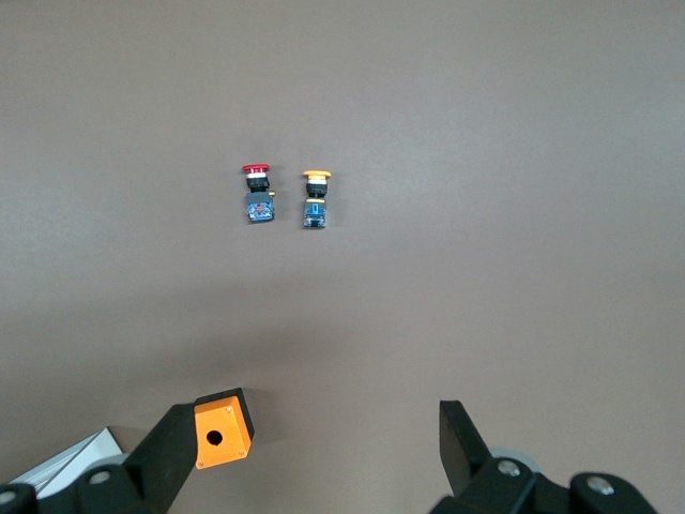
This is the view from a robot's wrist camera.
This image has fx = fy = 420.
Q1. Is it more than 9in from the camera to pixel (x=398, y=63)?
A1. yes

Q2. Report the depth value at pixel (x=502, y=434). Answer in inches.
A2. about 25.1in

Q3. Based on this photo, what's the distance between pixel (x=161, y=256) and pixel (x=398, y=63), in inches?
A3. about 17.1in

Q4. What's the length of the vector from pixel (x=398, y=391) to pixel (x=28, y=146), in inches?
A4. about 25.0in

Q5. depth of pixel (x=161, y=256)
Answer in inches.
A5. about 23.4in

Q6. Please report the distance between the lens and pixel (x=282, y=411). Answer in inches.
A6. about 24.5in

